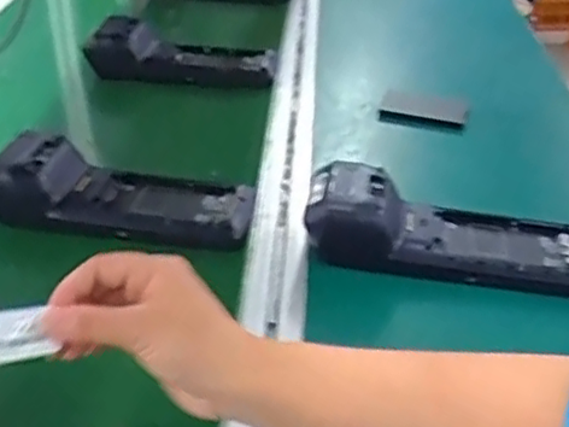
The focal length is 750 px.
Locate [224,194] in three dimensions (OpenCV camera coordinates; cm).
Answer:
(-5.0, -1.6, 62.3)

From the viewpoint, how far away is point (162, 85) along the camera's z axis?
0.85 m

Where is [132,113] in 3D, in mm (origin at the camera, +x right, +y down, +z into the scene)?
(-182, -118, 887)

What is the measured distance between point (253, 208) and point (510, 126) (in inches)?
10.74

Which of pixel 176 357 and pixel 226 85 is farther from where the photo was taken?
pixel 226 85

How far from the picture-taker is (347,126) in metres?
0.77

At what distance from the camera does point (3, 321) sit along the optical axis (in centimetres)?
37.5

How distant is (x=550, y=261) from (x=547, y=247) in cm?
1.6

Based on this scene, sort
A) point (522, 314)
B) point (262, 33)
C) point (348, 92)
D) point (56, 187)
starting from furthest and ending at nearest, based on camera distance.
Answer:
1. point (262, 33)
2. point (348, 92)
3. point (56, 187)
4. point (522, 314)

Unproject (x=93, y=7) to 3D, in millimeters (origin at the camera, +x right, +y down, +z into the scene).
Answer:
(-480, -517, 1871)

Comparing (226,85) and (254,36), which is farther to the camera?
(254,36)

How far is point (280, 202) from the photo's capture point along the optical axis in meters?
0.65

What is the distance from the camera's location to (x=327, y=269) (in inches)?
22.62

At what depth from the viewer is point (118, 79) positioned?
0.86 metres

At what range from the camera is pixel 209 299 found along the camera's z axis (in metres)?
0.39

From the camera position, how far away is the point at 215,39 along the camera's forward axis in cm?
114.1

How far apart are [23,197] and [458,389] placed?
1.257 feet

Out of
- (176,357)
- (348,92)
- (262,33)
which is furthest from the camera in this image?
(262,33)

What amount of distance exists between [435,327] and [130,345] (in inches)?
10.69

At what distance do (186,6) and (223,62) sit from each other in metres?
0.29

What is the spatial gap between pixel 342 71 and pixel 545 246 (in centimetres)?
40.3

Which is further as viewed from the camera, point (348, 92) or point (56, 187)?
point (348, 92)

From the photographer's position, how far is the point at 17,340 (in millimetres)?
372
